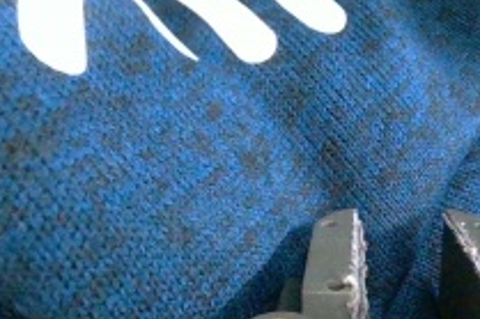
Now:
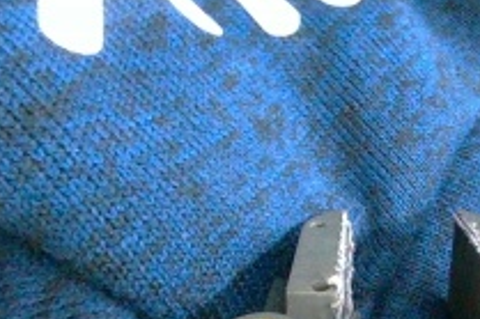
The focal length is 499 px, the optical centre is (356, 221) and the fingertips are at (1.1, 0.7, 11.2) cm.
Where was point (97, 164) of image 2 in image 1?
[85, 210]
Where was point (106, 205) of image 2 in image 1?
[93, 258]
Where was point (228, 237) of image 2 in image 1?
[219, 286]
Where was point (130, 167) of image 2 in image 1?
[119, 212]
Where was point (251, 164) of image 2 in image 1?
[238, 202]
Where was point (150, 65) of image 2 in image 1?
[135, 91]
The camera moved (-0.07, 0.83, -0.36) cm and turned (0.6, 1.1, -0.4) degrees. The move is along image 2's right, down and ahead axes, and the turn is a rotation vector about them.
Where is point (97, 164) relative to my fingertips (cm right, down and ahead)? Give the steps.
In image 1: (85, 210)
Lens distortion: small
Corrected for the turn = (85, 210) rotated by (-0.6, -1.1, 0.4) degrees = (73, 213)
Parallax in y = 213 − 164 = 49 px
Pixels from centre = 213 − 221 = -8 px
Depth = (focal length × move down − pixels from centre × move ahead) ÷ parallax = (499 × 0.83 − (-8) × (-0.36)) ÷ 49 = (414.17 − 2.88) ÷ 49 = 411.29 ÷ 49 = 8.4 cm
Right of the camera = (x − centre x) × depth ÷ focal length = (97 − 356) × 8.4 ÷ 499 = -4.4 cm
Down from the camera = (y − centre y) × depth ÷ focal length = (164 − 221) × 8.4 ÷ 499 = -1.0 cm
From the fingertips = (right, down, depth) − fingertips = (-4.4, -1.0, 8.4) − (1.1, 0.7, 11.2) = (-5.5, -1.7, -2.8) cm
Would the fingertips close on that exact spot? no
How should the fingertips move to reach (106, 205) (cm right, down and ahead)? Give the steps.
In image 1: (93, 258)
Lens distortion: small
Corrected for the turn = (93, 258) rotated by (-0.6, -1.1, 0.4) degrees = (80, 262)
Parallax in y = 262 − 205 = 57 px
Pixels from centre = 262 − 221 = 41 px
Depth = (focal length × move down − pixels from centre × move ahead) ÷ parallax = (499 × 0.83 − 41 × (-0.36)) ÷ 57 = (414.17 − (-14.76)) ÷ 57 = 428.93 ÷ 57 = 7.5 cm
Right of the camera = (x − centre x) × depth ÷ focal length = (106 − 356) × 7.5 ÷ 499 = -3.8 cm
Down from the camera = (y − centre y) × depth ÷ focal length = (205 − 221) × 7.5 ÷ 499 = -0.2 cm
From the fingertips = (right, down, depth) − fingertips = (-3.8, -0.2, 7.5) − (1.1, 0.7, 11.2) = (-4.9, -0.9, -3.7) cm
Would the fingertips close on that exact spot? no
